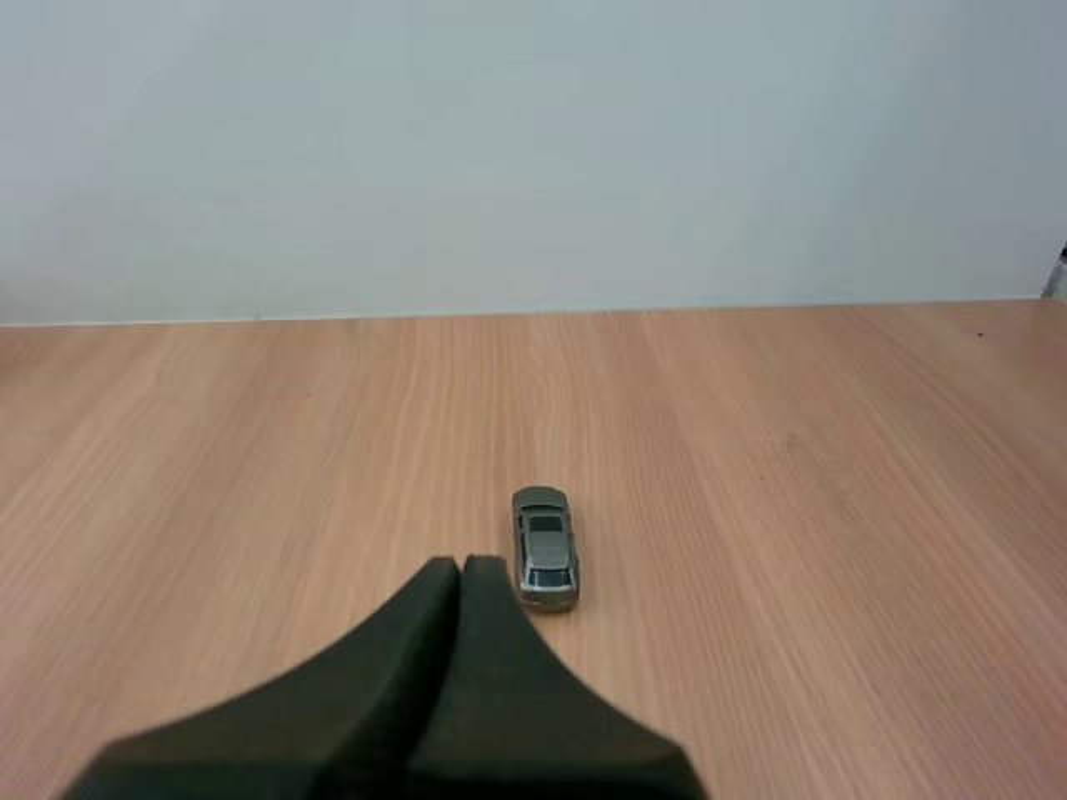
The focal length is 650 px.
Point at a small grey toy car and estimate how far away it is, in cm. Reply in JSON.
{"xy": [546, 557], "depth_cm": 26.3}
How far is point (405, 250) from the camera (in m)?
0.46
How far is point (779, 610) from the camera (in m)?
0.27
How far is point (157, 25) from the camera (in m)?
0.37
